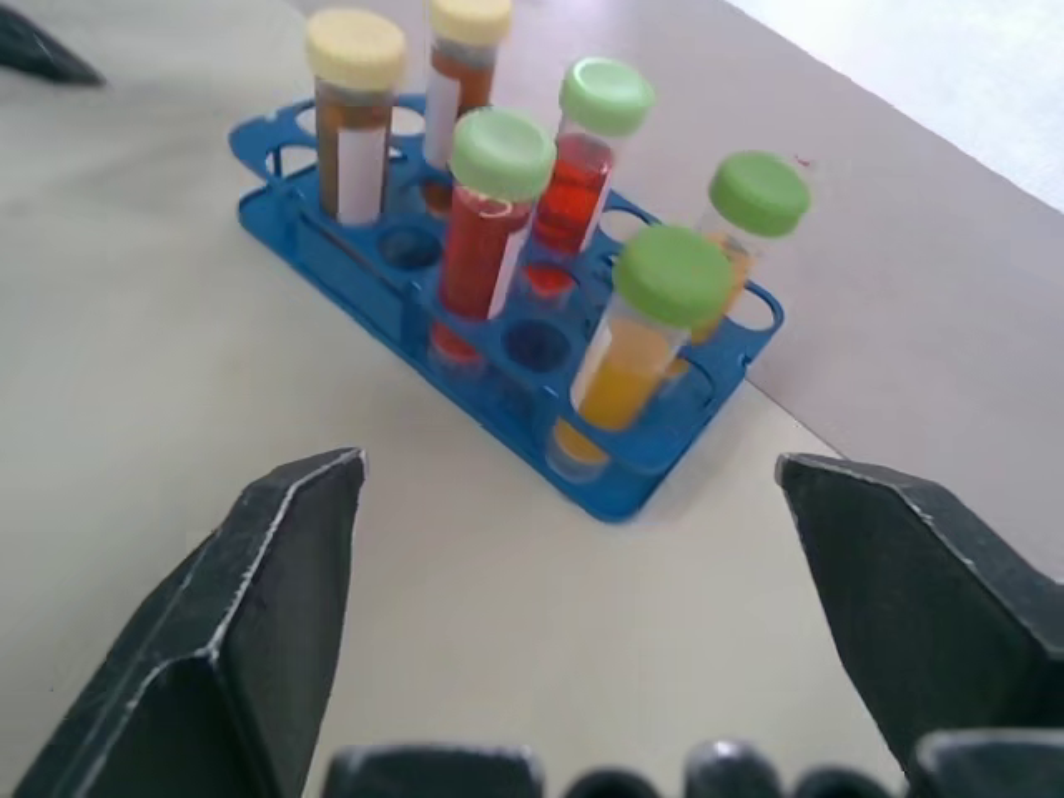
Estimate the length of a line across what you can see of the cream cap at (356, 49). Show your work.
True size ~ 3.4 cm
Edge pixels: (306, 49), (404, 49)
Size in pixels = 404 - 306 = 98 px
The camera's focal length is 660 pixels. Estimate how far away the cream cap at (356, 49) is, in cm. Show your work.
Depth = focal length * true size / size in pixels = 660 * 3.4 / 98 = 22.9 cm
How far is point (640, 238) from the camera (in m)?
0.20
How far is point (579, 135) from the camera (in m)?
0.25
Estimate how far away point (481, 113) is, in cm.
21.5
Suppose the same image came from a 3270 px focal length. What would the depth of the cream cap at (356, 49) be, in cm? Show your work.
Depth = focal length * true size / size in pixels = 3270 * 3.4 / 98 = 113.4 cm
